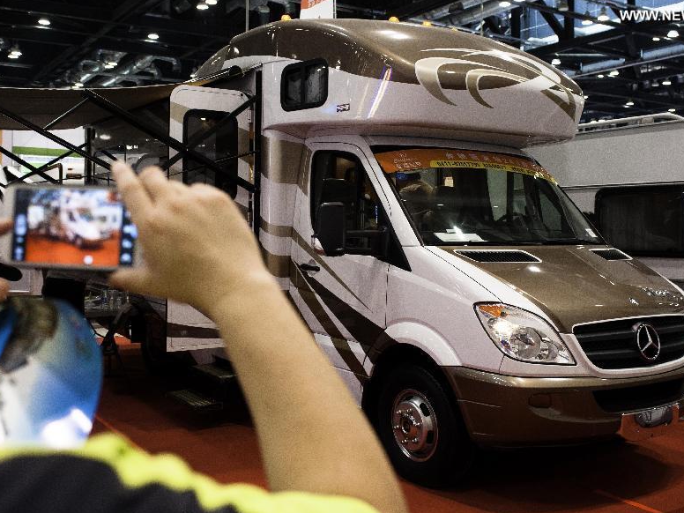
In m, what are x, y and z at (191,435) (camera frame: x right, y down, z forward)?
(-1.11, 1.33, 5.84)

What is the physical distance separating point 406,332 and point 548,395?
3.04 ft

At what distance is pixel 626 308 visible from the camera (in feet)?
15.1

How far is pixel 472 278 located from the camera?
4.47 metres

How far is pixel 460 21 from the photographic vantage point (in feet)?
43.7

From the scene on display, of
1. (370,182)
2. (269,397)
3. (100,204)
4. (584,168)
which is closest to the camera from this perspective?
(269,397)

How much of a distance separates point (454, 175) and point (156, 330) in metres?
3.67

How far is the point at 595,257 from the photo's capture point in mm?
5200

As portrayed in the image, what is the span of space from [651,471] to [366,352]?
6.71 ft

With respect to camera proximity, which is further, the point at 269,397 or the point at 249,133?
the point at 249,133

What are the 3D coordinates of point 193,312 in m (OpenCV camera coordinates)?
(-1.07, 0.40, 5.68)

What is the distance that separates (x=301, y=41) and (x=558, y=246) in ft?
7.58

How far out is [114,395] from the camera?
7.17 meters

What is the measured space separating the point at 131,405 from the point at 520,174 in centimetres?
380

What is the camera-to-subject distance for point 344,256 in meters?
5.25

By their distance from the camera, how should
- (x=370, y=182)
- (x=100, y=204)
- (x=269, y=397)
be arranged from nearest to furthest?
(x=269, y=397) < (x=100, y=204) < (x=370, y=182)

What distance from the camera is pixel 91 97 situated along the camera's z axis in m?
5.67

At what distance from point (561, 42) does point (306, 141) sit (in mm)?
10145

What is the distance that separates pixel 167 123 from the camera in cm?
758

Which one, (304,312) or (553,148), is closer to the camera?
(304,312)

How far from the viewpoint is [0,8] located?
1228cm

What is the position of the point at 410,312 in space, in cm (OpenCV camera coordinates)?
(41, 34, 475)

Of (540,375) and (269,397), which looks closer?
(269,397)
